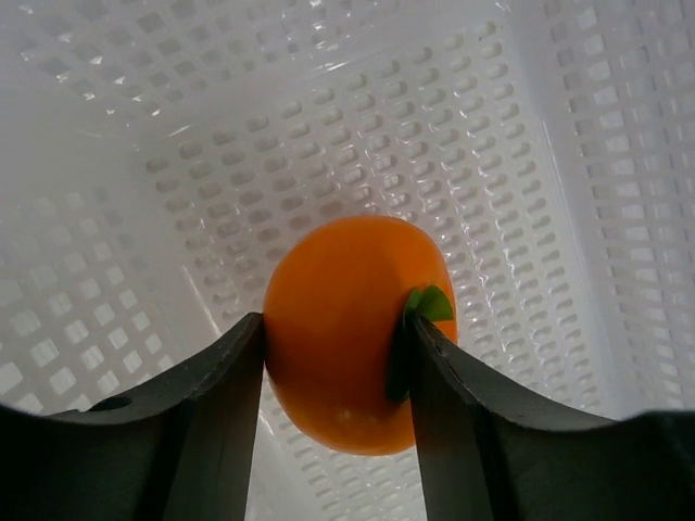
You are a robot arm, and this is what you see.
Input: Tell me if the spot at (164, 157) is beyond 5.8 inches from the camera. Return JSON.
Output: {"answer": true}
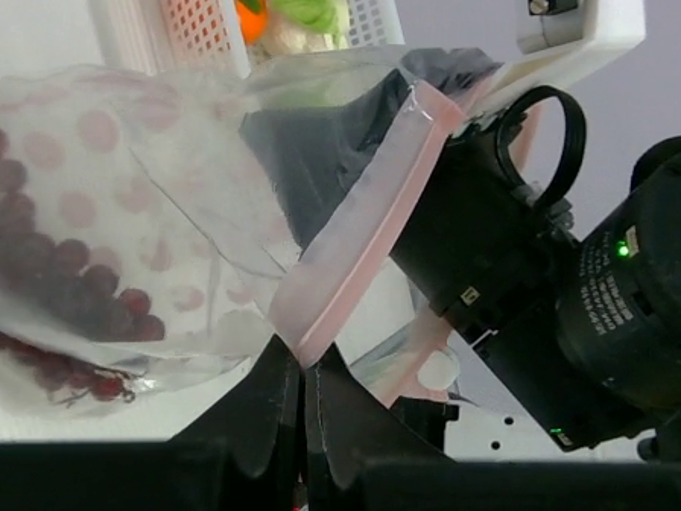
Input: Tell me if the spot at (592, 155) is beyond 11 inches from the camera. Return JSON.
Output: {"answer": true}
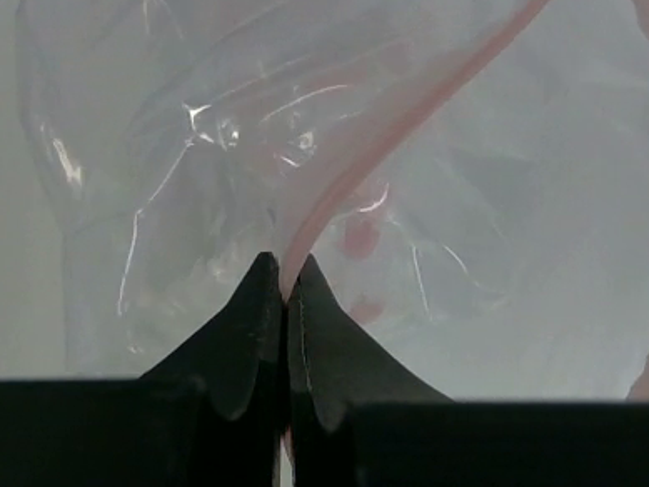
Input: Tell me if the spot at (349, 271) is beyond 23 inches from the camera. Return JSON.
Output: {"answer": false}
